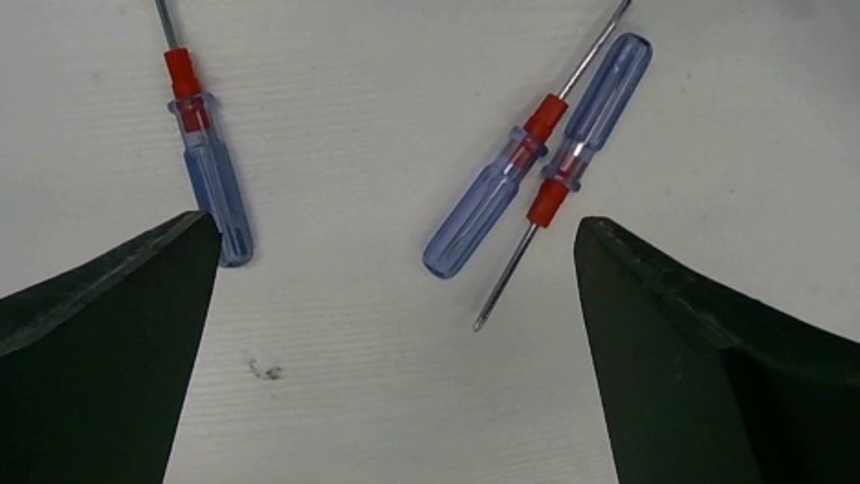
[request] How far back from the lens is the single blue-handled screwdriver at (200,156)? No need to be exact. Tell me briefly.
[reply] About 32cm from the camera.
[request] Is the single blue-handled screwdriver at (200,156) on the left or right of the gripper as seen in the photo? Tell me briefly.
[reply] Easy: left.
